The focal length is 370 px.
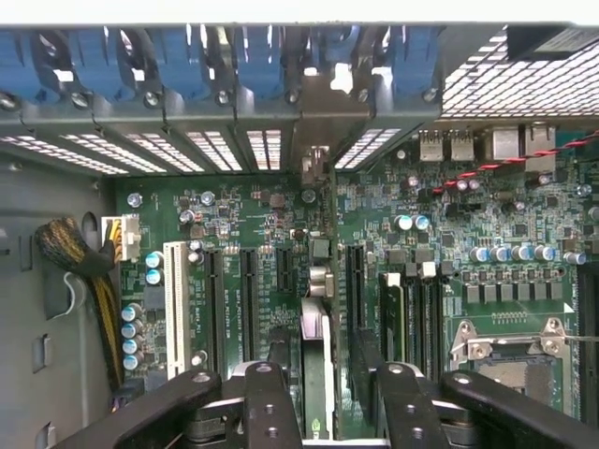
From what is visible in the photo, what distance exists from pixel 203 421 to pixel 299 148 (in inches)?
4.04

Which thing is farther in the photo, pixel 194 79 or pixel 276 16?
pixel 194 79

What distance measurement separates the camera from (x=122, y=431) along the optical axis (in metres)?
0.075

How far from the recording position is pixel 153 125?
11.1 cm

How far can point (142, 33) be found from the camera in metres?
0.092

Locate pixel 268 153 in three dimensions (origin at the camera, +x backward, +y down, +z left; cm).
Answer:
(-15.9, -3.3, 1.3)

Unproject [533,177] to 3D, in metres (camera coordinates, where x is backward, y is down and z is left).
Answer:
(-0.219, -0.031, -0.141)

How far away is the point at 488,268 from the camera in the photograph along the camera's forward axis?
22.1cm

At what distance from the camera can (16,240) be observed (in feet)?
0.459

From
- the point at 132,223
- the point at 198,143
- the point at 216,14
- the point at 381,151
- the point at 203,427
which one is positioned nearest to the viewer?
the point at 216,14

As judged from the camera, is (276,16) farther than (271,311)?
No

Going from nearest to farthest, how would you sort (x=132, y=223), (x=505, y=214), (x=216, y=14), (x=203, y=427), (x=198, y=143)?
(x=216, y=14)
(x=203, y=427)
(x=198, y=143)
(x=132, y=223)
(x=505, y=214)

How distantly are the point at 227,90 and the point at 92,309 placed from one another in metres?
0.148

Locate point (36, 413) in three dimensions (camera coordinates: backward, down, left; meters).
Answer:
(-0.149, 0.076, 0.107)

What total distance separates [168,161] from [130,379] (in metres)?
0.128

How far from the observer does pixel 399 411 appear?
0.083m

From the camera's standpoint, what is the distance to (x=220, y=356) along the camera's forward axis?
211 millimetres

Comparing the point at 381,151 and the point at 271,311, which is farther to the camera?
the point at 271,311

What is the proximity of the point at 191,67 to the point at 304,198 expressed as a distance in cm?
12.8

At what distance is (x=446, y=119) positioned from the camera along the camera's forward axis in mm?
184

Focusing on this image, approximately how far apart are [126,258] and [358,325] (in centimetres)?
13.3

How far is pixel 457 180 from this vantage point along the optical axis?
0.198 m

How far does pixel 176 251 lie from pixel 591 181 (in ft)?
0.826
